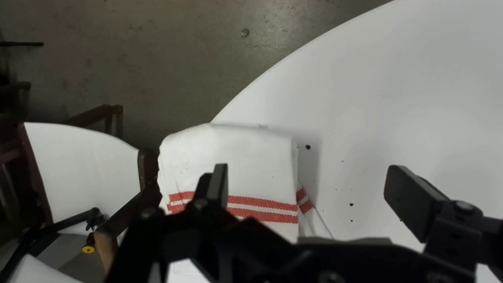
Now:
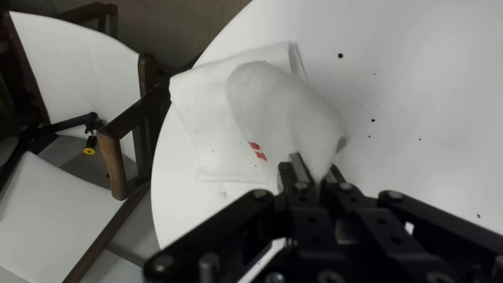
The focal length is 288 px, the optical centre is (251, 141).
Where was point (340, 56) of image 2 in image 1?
[308, 147]
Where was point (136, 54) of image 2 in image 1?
[136, 150]
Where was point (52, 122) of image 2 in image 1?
[54, 221]
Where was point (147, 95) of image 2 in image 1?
[146, 188]
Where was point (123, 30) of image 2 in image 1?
[127, 126]
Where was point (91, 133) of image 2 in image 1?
[92, 229]
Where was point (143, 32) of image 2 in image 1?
[146, 126]
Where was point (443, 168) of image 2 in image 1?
hidden
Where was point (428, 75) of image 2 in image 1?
[391, 159]
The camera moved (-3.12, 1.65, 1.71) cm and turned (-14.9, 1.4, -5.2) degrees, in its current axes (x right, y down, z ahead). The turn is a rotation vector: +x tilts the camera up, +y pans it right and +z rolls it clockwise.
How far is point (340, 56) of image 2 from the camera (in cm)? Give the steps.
Same point in image 1: (308, 147)
Lens distortion: small
With the camera's turn undone = (308, 147) rotated by (14.9, -1.4, 5.2) degrees = (305, 76)
Disparity in x = 305 - 340 = -35 px
Pixels from centre = 305 - 251 = 54 px
Depth = (focal length × move right - pixels from centre × move ahead) / disparity = (288 × (-3.12) - 54 × 1.71) / (-35) = (-898.56 - 92.34) / (-35) = -990.9 / (-35) = 28.3 cm
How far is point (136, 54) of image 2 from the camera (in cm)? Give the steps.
Same point in image 1: (136, 150)
Lens distortion: small
With the camera's turn undone = (136, 150) rotated by (14.9, -1.4, 5.2) degrees = (127, 62)
Disparity in x = 127 - 136 = -9 px, too small to triangulate
Depth ≈ 73.1 cm
